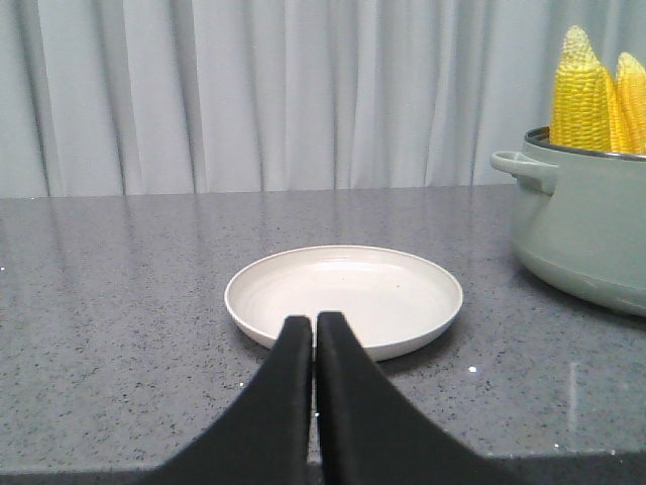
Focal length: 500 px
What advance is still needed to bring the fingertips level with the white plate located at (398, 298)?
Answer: 28.2 cm
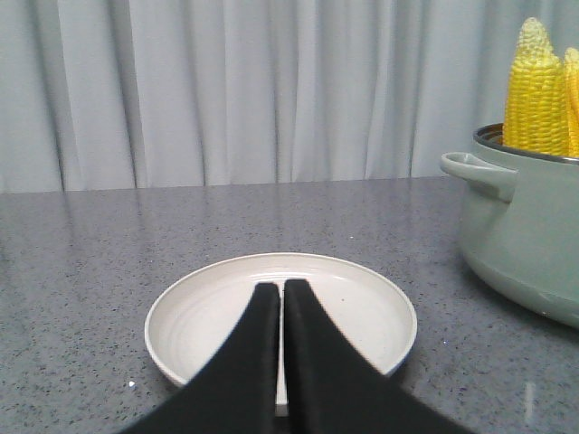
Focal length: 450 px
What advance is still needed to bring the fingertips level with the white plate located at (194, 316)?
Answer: 19.9 cm
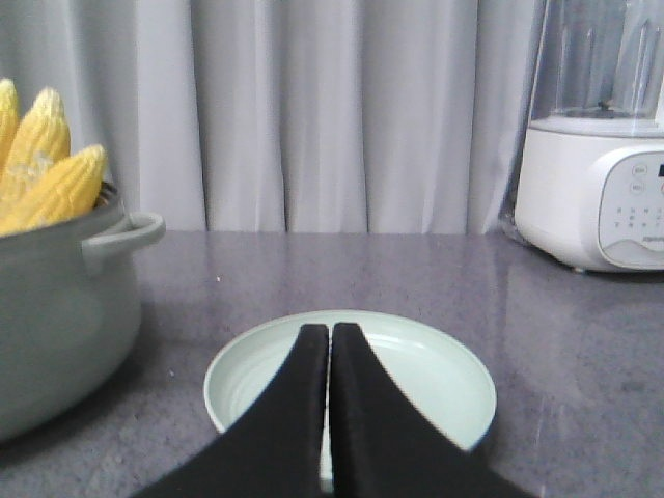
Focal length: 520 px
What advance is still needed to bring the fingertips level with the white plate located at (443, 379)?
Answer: 21.2 cm
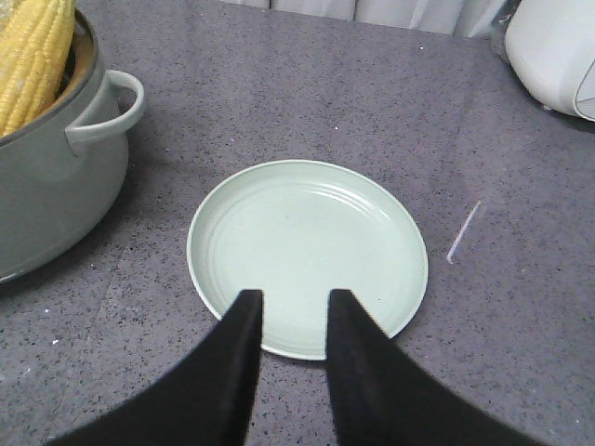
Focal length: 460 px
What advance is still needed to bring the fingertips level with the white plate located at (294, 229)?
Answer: 27.8 cm
